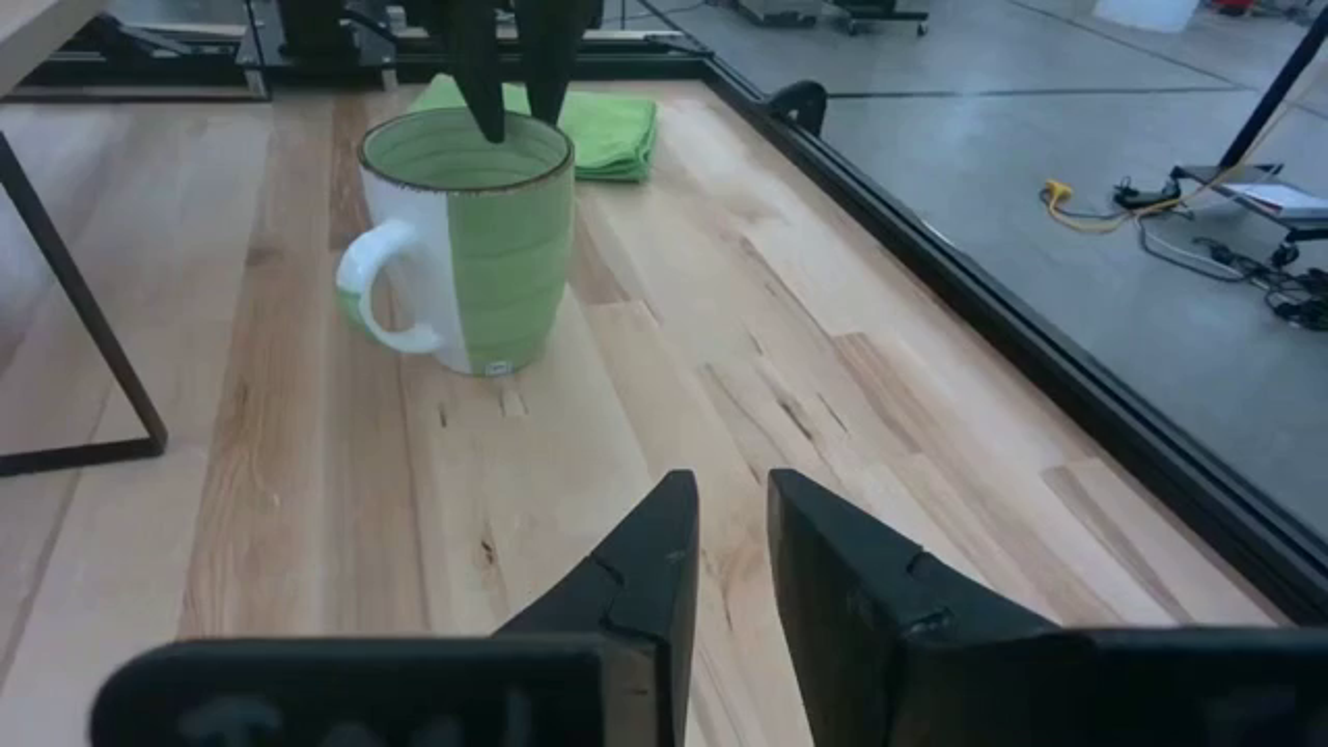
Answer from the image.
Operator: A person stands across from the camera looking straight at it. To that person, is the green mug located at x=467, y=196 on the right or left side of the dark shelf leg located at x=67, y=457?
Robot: left
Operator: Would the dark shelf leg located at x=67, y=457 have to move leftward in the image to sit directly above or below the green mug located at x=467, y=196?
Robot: no
